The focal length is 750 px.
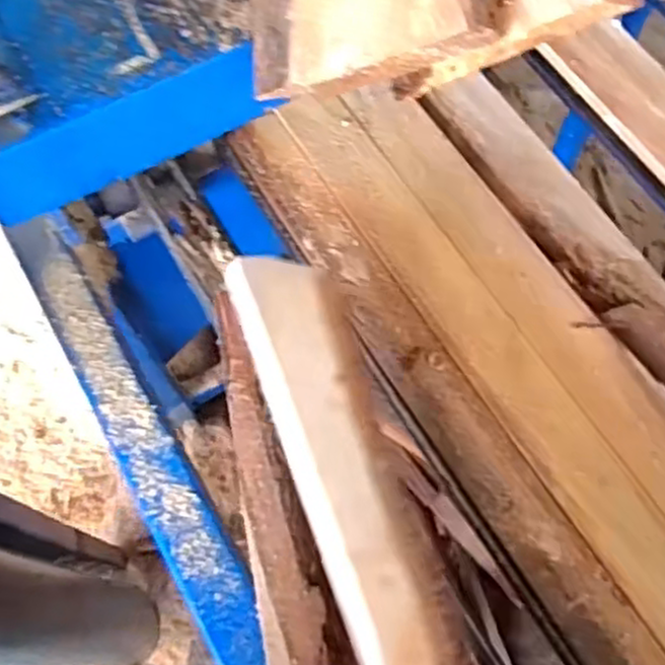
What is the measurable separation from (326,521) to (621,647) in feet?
0.684

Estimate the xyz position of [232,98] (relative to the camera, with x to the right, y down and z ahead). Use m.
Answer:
(-0.071, -0.170, 0.532)

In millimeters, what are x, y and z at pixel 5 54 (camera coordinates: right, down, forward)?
(-216, -187, 496)

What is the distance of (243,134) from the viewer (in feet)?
2.000

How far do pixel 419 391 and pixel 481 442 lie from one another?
2.14 inches

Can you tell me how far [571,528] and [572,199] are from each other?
251mm

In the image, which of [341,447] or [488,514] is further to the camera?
[488,514]

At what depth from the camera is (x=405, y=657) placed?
1.281 feet

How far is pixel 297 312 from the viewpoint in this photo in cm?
45.7

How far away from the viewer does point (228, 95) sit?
1.732ft

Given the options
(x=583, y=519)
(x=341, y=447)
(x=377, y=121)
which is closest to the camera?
(x=341, y=447)

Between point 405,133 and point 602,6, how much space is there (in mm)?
208

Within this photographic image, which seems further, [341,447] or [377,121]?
[377,121]

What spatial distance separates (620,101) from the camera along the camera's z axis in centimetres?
61.7

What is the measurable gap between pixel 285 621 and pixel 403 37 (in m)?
0.344

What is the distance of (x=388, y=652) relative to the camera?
15.40 inches

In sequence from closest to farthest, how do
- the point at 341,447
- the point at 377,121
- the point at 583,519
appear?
1. the point at 341,447
2. the point at 583,519
3. the point at 377,121

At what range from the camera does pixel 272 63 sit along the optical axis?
0.481 m

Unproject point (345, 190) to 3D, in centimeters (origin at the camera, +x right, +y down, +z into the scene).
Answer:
(1.1, -11.3, 58.2)

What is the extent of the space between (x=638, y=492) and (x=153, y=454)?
1.079 feet

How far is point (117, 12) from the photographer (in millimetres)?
502

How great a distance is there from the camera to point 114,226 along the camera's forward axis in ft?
2.437
